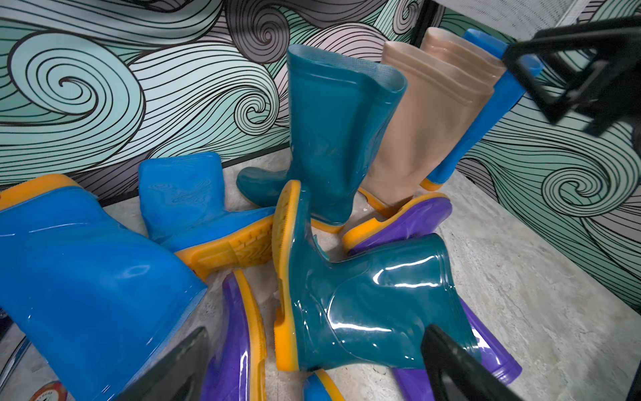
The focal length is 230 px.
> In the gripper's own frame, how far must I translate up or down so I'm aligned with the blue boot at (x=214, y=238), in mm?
down 108 mm
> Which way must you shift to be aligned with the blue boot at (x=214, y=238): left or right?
left
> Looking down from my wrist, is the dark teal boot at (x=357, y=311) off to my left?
no
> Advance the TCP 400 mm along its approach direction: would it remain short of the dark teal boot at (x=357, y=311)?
no
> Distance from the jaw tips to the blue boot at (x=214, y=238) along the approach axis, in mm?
roughly 220 mm
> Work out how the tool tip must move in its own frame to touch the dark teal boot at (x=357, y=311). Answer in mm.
right 54 mm; down 165 mm; forward 145 mm
